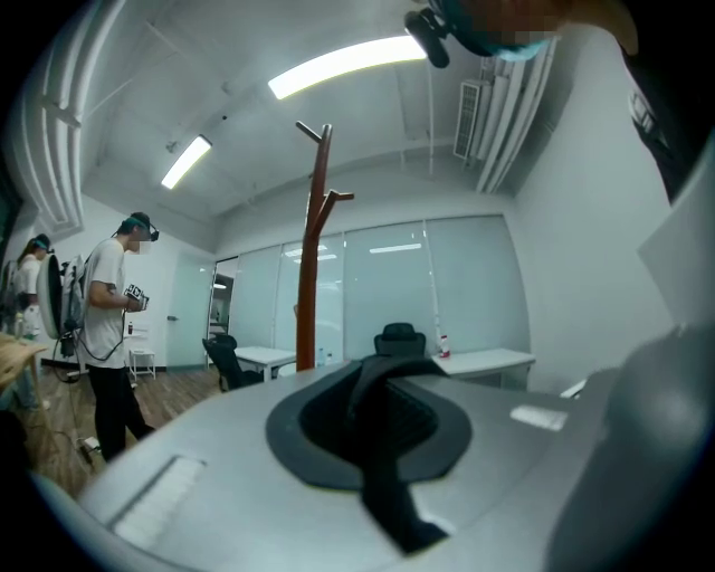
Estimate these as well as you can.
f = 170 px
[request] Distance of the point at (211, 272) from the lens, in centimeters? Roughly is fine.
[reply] about 314 centimeters
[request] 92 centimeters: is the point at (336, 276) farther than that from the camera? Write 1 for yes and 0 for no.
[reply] 1
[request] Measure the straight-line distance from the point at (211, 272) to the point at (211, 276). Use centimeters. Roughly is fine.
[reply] about 10 centimeters
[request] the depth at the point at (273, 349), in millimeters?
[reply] about 2123 millimeters
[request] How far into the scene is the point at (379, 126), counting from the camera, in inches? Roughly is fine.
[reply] about 68 inches
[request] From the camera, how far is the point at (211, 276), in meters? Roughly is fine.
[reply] about 3.14 meters
